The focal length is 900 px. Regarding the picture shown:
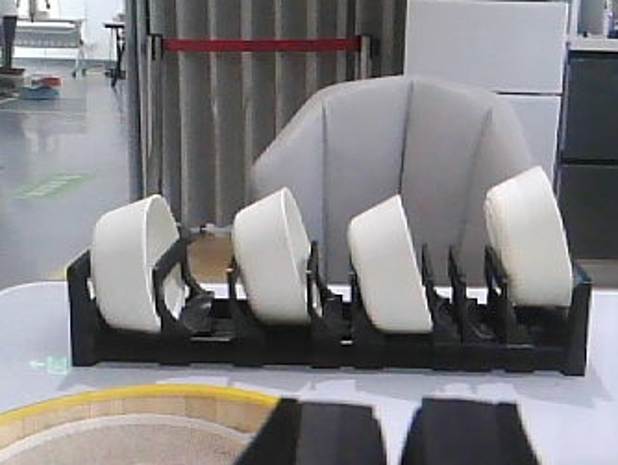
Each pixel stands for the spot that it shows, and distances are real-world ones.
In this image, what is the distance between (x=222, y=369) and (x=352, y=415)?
618 mm

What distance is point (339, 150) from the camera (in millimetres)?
1563

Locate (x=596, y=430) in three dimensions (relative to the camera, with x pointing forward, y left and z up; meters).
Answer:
(0.608, -0.198, -0.137)

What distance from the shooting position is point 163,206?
77.9 cm

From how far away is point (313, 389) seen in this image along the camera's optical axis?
2.227 feet

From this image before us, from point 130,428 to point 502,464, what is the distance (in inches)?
17.53

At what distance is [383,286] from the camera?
69.4cm

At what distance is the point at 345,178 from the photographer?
5.125 ft

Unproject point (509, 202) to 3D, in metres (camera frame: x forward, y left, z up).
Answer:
(0.707, -0.159, 0.024)

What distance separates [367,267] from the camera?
69.7cm

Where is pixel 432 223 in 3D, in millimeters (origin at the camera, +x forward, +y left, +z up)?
(1533, -209, 16)

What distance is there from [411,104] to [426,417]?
149.6cm

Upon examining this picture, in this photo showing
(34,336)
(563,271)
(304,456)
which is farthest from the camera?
(34,336)

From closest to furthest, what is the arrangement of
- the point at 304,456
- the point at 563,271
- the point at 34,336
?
the point at 304,456, the point at 563,271, the point at 34,336

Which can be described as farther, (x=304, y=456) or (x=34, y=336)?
(x=34, y=336)

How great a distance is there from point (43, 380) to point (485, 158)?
3.122ft

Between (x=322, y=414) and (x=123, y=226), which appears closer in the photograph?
(x=322, y=414)

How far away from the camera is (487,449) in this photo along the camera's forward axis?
10.1 centimetres

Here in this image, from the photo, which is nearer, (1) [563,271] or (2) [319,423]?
(2) [319,423]

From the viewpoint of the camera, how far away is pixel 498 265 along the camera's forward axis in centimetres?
73.3

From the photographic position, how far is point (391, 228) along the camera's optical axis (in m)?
0.70

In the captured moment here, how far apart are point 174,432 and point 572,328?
1.103 feet

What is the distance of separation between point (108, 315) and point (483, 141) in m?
0.92
